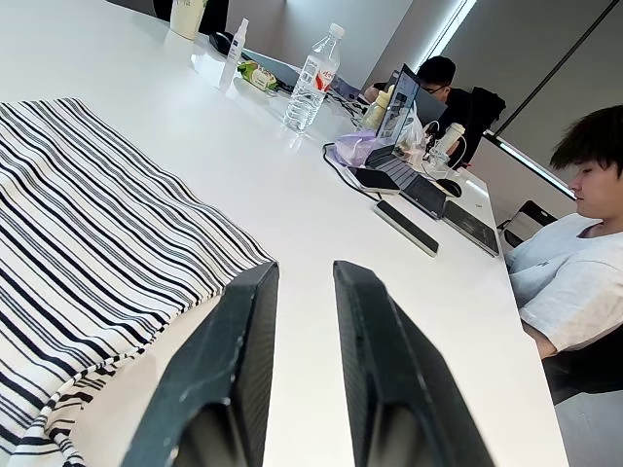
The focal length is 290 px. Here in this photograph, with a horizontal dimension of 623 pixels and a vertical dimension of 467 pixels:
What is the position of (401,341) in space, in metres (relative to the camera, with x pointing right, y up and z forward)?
(0.019, -0.019, 0.061)

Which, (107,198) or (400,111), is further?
(400,111)

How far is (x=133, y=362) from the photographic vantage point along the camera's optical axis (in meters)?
0.187

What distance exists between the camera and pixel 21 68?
0.345 metres

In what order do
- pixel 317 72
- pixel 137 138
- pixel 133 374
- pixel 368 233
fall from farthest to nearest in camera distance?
pixel 317 72 → pixel 368 233 → pixel 137 138 → pixel 133 374

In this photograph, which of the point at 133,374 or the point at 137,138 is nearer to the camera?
the point at 133,374

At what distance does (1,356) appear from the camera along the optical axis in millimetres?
152

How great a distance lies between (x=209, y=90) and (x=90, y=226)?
454mm

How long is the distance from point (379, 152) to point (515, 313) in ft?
1.564

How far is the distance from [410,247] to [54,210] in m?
0.481

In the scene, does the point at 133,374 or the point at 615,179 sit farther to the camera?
the point at 615,179

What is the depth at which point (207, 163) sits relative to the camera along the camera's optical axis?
395 mm

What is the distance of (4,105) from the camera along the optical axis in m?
0.280

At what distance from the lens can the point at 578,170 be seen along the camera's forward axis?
0.668 metres

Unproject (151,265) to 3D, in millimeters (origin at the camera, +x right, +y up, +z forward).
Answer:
(-128, -12, 238)

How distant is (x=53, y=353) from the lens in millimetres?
164

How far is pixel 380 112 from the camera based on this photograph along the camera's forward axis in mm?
846

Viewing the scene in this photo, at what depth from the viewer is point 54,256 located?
0.673ft

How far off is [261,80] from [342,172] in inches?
13.92

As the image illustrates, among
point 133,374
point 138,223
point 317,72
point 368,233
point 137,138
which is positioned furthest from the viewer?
point 317,72

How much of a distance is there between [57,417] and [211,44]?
950 millimetres

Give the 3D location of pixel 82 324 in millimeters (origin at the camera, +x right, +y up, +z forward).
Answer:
(-142, -46, 184)

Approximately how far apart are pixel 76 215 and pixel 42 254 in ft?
0.156
